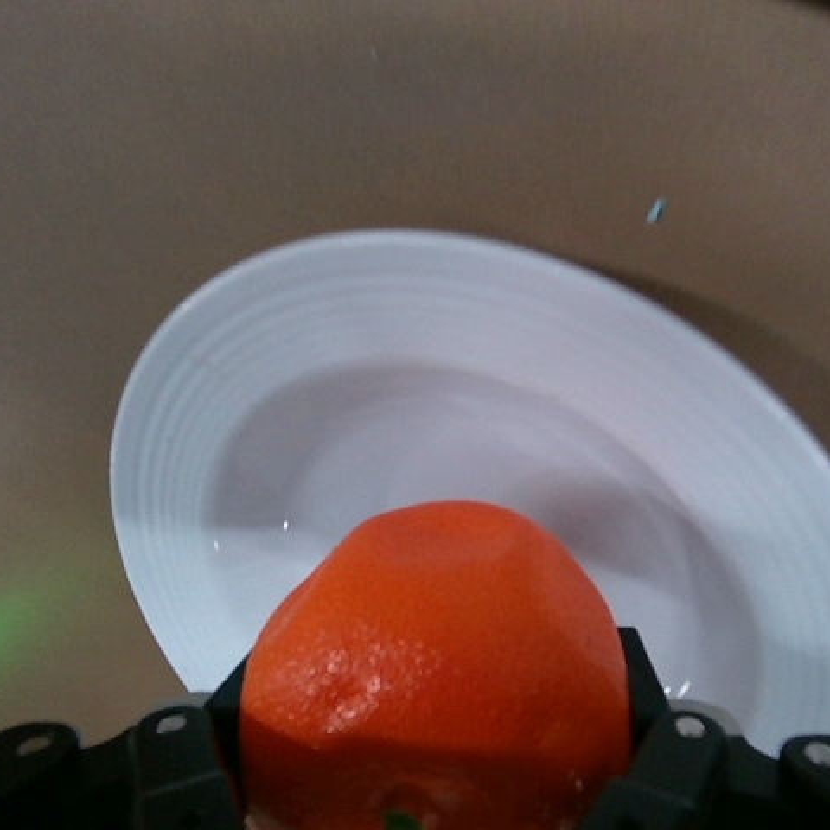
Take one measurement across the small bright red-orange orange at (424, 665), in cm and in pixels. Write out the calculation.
Physical span ≈ 6.9 cm
Opposite edges: (246, 665), (625, 665)
Span in the image = 625 - 246 = 379 px
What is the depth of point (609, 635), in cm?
12.9
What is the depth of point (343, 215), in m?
0.175
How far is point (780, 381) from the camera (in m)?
0.153
